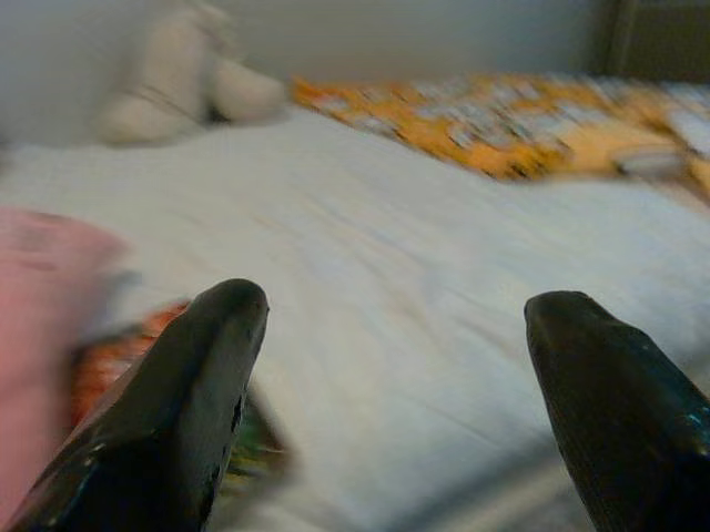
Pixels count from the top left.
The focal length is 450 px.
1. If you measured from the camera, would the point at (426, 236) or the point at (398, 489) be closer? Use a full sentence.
Comparing the point at (426, 236) with the point at (398, 489), the nearer to the camera is the point at (398, 489).
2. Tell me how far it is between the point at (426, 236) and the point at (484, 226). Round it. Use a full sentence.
The point at (426, 236) and the point at (484, 226) are 8 centimeters apart.
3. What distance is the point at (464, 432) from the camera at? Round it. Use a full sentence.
The range from the camera to the point at (464, 432) is 35 centimeters.
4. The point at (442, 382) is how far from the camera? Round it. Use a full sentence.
The distance from the camera to the point at (442, 382) is 37 centimeters.
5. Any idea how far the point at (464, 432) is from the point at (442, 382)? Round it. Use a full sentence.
A string stretched from the point at (464, 432) to the point at (442, 382) would measure 4 centimeters.
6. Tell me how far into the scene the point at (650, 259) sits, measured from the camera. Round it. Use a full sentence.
The estimated depth of the point at (650, 259) from the camera is 51 centimeters.
